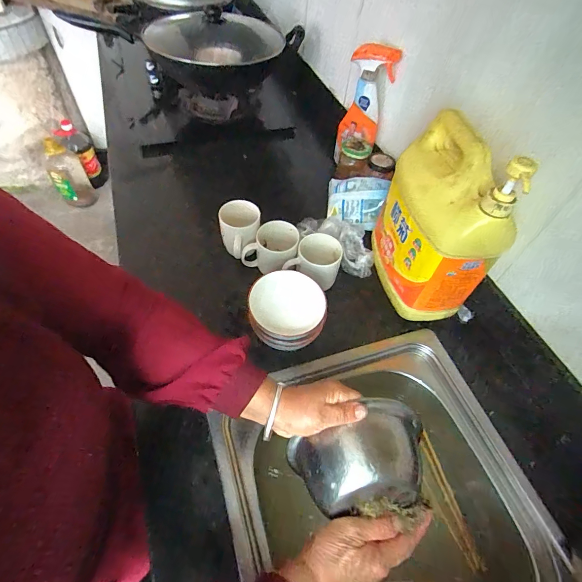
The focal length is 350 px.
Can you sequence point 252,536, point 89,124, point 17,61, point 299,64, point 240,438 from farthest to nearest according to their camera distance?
point 89,124 > point 17,61 > point 299,64 > point 240,438 > point 252,536

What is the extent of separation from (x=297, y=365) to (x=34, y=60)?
1759mm

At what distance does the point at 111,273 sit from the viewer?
0.342m

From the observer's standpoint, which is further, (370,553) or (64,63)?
(64,63)

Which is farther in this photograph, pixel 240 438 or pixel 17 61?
pixel 17 61

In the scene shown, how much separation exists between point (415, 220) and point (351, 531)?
391 mm

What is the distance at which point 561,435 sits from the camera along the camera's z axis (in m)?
0.490

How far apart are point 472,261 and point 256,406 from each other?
1.106 feet

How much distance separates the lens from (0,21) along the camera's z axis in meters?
1.282

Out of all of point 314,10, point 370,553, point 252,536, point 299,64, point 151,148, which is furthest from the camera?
point 314,10

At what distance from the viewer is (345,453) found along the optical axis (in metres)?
0.377

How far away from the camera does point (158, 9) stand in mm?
970

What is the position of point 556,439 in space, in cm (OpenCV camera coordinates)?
(37.8, 21.2, 49.3)

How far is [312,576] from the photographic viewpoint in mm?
328

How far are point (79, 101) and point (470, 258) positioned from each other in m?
1.899

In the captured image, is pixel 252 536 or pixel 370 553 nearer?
pixel 370 553

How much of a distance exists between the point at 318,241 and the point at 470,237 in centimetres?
25.6

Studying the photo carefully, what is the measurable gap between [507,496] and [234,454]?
37.5cm

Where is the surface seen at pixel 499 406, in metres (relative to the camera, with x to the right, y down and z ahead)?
(0.334, 0.185, 0.556)

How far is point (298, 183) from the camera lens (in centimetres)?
83.2

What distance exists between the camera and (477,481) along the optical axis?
53.5cm

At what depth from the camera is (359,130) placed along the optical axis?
0.765 m

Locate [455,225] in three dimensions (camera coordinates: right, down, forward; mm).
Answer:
(211, -84, 444)
